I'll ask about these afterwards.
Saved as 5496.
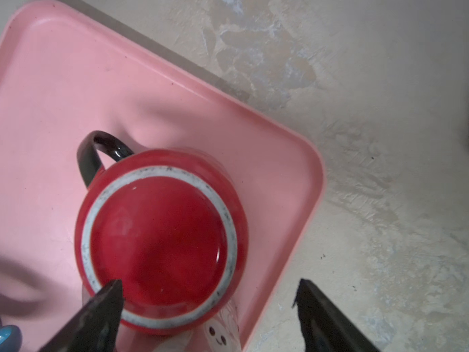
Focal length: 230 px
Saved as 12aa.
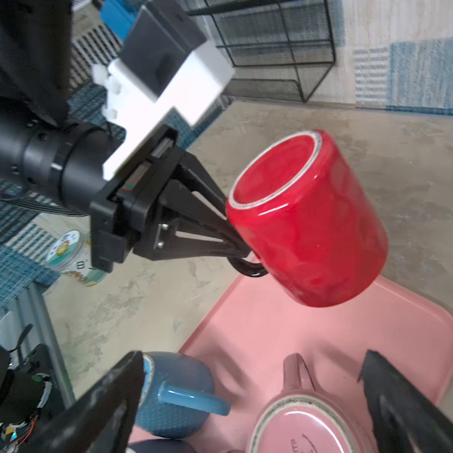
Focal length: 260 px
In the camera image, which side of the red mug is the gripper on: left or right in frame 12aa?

left

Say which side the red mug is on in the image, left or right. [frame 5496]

left

